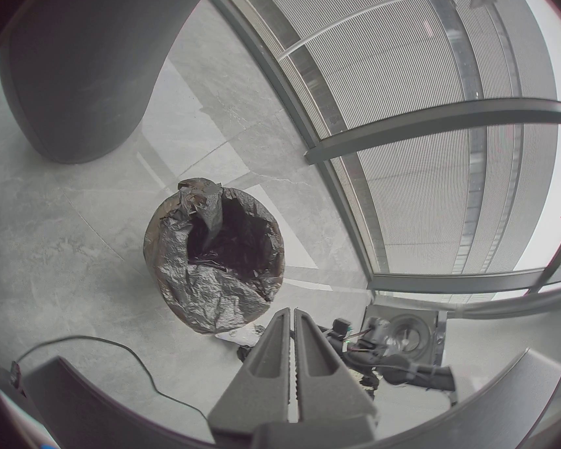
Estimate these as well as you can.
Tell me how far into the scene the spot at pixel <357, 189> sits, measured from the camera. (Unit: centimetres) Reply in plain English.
The spot at pixel <357, 189> appears at a camera distance of 104.4 cm.
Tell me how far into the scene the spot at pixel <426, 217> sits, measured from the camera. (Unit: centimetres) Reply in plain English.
The spot at pixel <426, 217> appears at a camera distance of 88.9 cm.
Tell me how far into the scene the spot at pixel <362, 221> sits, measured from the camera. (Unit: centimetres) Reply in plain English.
The spot at pixel <362, 221> appears at a camera distance of 122.1 cm.
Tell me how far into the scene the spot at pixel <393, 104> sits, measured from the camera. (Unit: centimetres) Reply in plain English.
The spot at pixel <393, 104> appears at a camera distance of 58.8 cm.
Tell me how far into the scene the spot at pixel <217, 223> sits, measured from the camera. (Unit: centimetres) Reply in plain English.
The spot at pixel <217, 223> appears at a camera distance of 25.8 cm.
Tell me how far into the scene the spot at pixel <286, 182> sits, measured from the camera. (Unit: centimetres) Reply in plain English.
The spot at pixel <286, 182> appears at a camera distance of 74.8 cm.
